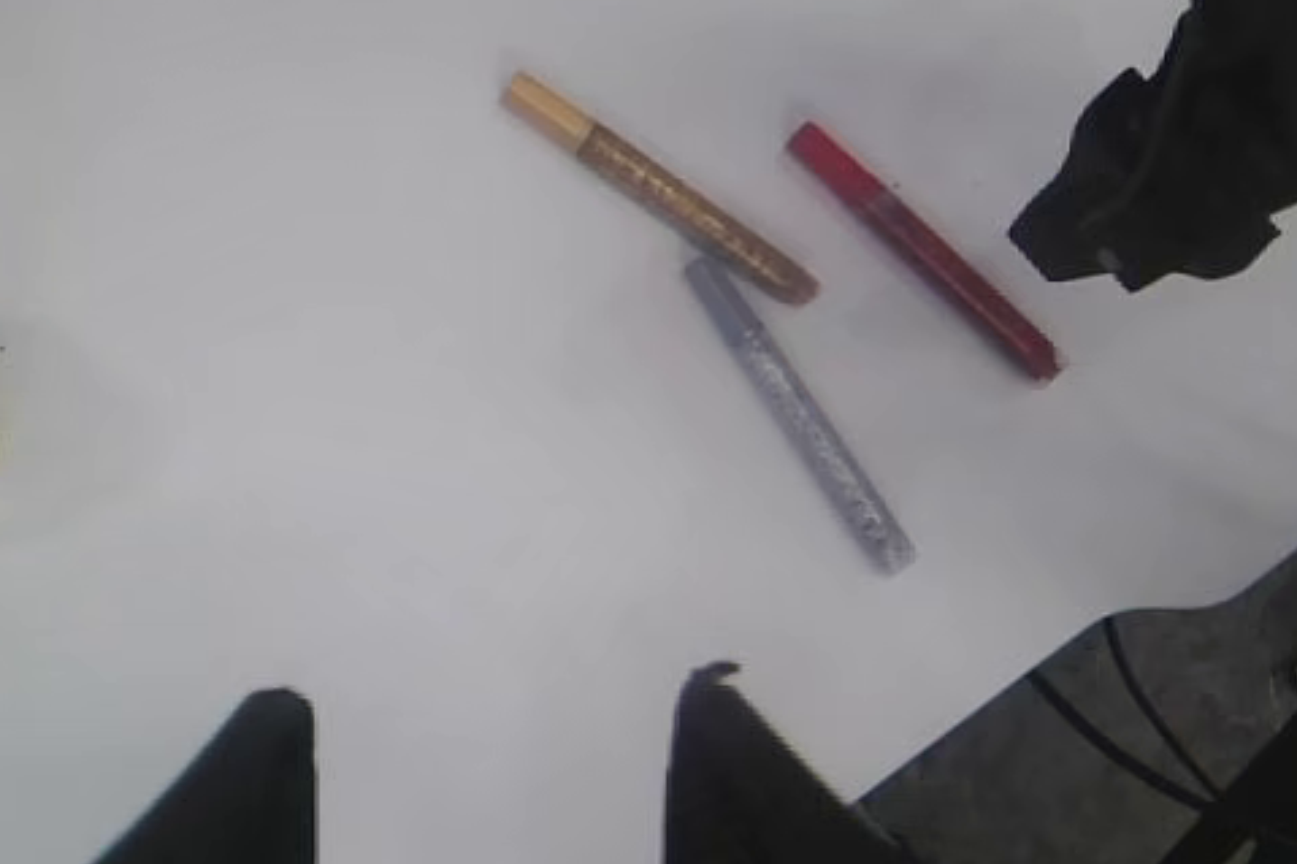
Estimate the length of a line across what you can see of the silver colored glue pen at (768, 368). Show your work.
Physical size ≈ 12.9 cm
Endpoints: (695, 258), (900, 566)
Size in the image = √((900 − 695)² + (566 − 258)²) = 370 px
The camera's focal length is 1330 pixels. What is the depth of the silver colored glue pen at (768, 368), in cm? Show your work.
Depth = focal length × physical size ÷ size in the image = 1330 × 12.9 ÷ 370 = 46.4 cm
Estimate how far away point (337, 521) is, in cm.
43.2
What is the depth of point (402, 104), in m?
0.45
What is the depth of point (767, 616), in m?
0.46
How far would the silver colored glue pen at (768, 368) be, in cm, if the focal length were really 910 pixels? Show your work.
Depth = focal length × physical size ÷ size in the image = 910 × 12.9 ÷ 370 = 31.7 cm
